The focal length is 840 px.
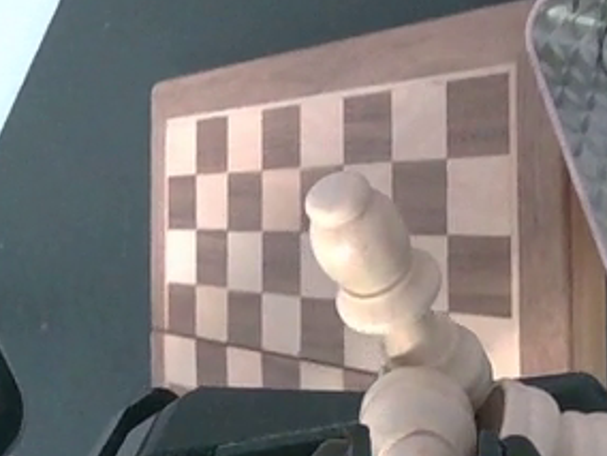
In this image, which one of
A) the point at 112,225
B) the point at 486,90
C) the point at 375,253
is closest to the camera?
the point at 375,253

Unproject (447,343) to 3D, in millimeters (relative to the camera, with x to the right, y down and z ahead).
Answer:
(20, 16, 117)

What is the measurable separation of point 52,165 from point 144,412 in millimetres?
547

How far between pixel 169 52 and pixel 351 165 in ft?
0.711

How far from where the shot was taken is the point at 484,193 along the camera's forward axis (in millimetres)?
309

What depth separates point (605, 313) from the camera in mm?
292

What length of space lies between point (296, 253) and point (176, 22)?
0.208m

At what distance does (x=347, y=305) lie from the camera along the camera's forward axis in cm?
11.6

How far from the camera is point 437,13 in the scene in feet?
1.168

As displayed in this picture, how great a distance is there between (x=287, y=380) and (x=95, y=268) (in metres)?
0.272

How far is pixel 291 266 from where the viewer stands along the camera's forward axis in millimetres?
402

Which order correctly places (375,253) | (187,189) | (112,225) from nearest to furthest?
(375,253), (187,189), (112,225)

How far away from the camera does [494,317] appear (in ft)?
1.002

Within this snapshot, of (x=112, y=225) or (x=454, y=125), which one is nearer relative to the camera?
(x=454, y=125)

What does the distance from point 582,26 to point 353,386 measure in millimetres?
180

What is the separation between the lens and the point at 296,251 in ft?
1.308

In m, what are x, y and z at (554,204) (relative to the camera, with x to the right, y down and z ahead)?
(0.087, -0.008, 0.284)

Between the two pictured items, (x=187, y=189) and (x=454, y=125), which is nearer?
(x=454, y=125)

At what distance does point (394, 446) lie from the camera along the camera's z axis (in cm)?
10.2

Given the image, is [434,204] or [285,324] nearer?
[434,204]

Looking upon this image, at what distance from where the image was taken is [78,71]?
2.145 ft

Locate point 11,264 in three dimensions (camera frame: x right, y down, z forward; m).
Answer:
(-0.253, 0.031, 0.766)

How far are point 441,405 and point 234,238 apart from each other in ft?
1.104
